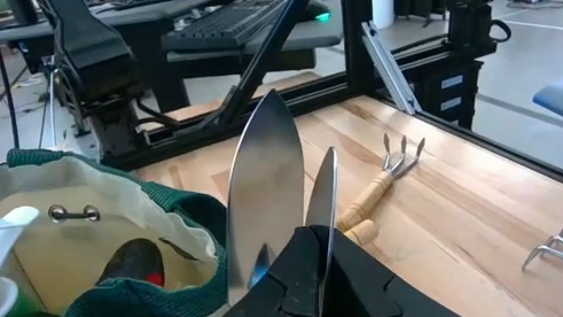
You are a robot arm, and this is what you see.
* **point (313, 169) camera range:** 41 cm
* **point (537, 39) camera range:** 321 cm
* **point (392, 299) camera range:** 6 cm
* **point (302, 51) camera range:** 72 cm
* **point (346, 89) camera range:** 57 cm
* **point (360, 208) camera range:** 32 cm
